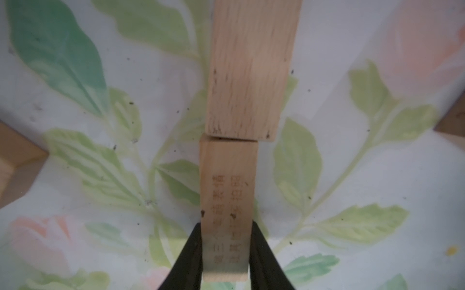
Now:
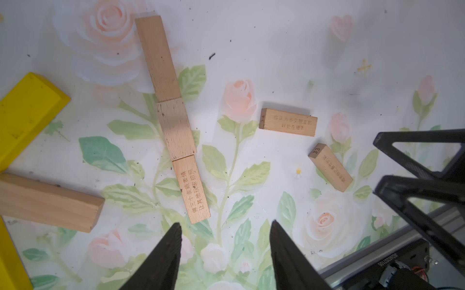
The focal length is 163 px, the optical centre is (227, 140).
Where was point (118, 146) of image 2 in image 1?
[95, 44]
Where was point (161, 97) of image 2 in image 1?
out of view
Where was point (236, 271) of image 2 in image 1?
out of view
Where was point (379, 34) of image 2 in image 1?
out of view
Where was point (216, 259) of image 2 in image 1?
out of view
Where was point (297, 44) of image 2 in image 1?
out of view
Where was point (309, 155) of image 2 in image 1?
out of view
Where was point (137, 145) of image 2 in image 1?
[141, 60]
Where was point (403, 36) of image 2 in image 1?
out of view
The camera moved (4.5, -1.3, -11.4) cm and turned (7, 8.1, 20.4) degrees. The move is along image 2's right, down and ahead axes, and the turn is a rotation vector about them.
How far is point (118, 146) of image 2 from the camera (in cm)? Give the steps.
Match in image 1: (95, 44)
Lens distortion: small, but non-square pixels can throw off triangulation
Estimated depth: about 17.6 cm
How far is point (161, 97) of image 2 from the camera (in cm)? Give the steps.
Match in image 1: out of view, so can't triangulate
Estimated depth: about 16.7 cm
